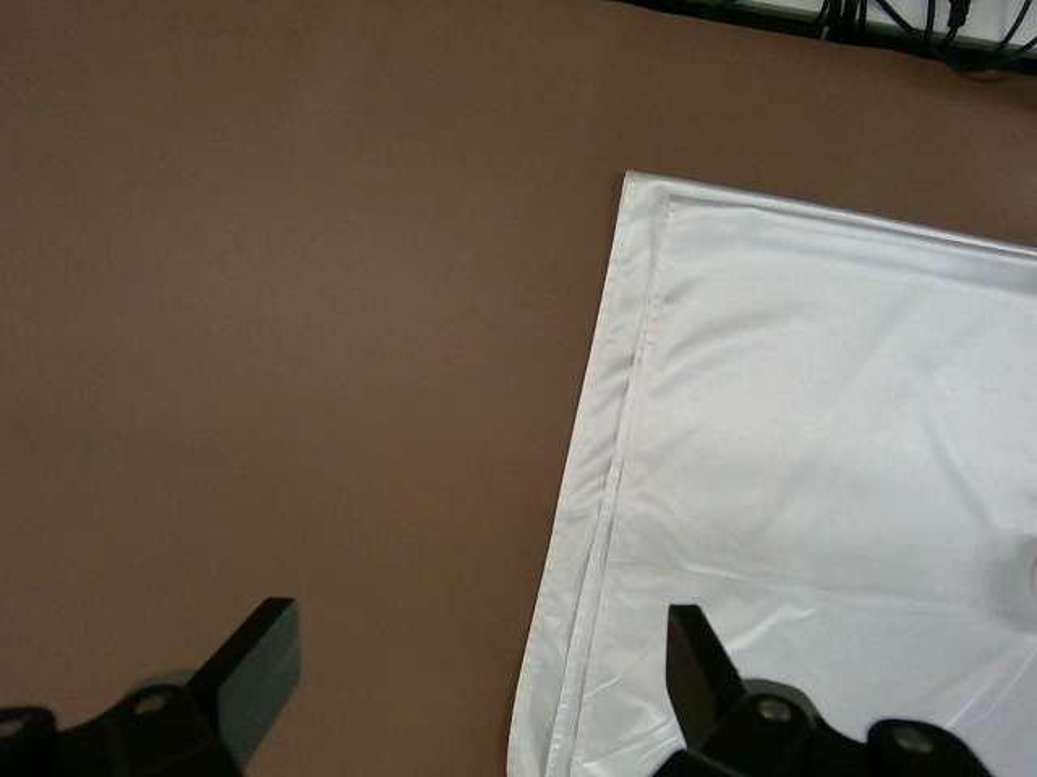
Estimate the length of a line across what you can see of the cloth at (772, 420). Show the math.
Actual size ≈ 46.8 cm
Opposite edges: (772, 198), (772, 679)
Size in the image = 679 - 198 = 481 px
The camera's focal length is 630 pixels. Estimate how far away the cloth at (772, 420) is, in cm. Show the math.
Depth = focal length × actual size / size in the image = 630 × 46.8 / 481 = 61.3 cm
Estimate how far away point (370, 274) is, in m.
0.598
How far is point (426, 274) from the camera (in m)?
0.598
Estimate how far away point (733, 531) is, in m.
0.609
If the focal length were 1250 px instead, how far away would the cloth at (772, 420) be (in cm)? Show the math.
Depth = focal length × actual size / size in the image = 1250 × 46.8 / 481 = 121.6 cm
